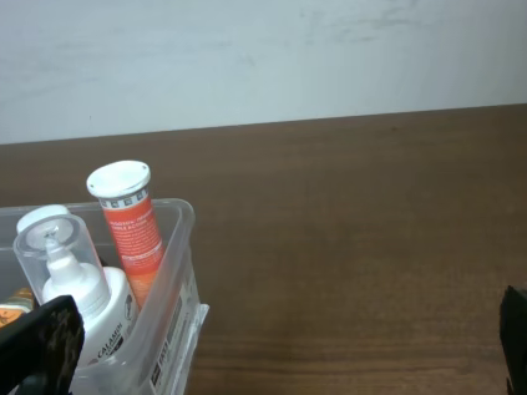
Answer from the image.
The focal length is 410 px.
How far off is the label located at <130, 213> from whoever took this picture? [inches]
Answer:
8.9 inches
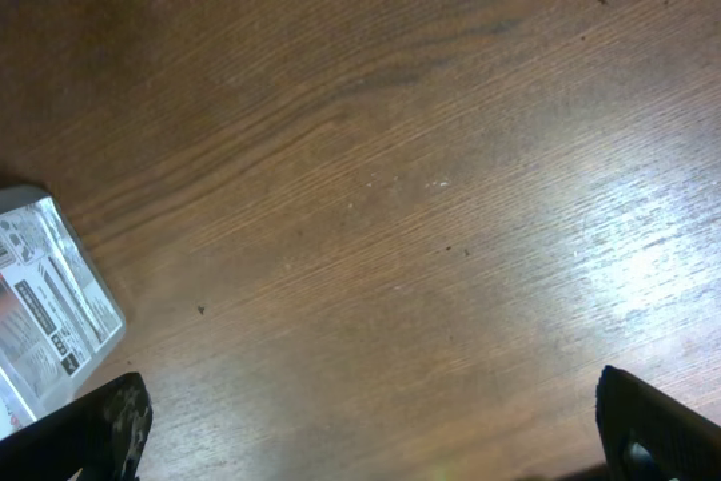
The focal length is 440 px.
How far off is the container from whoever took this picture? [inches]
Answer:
8.2 inches
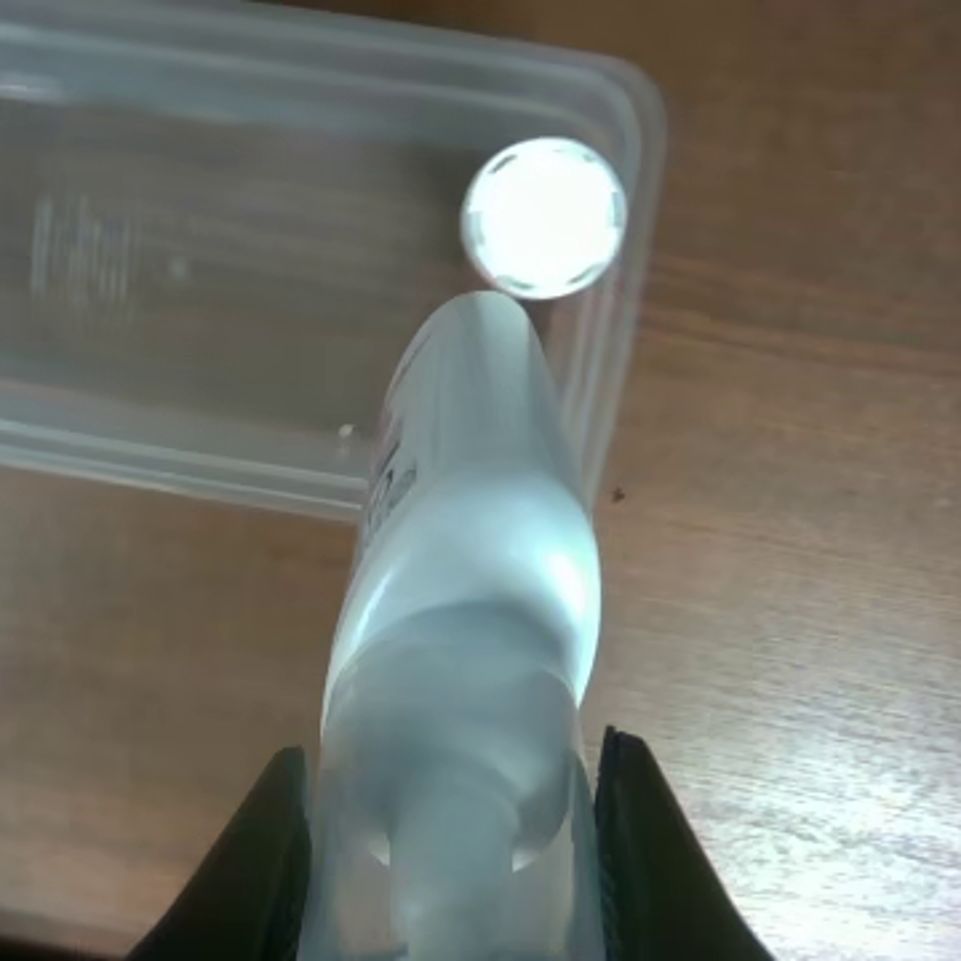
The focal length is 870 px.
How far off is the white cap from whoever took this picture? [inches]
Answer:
7.5 inches
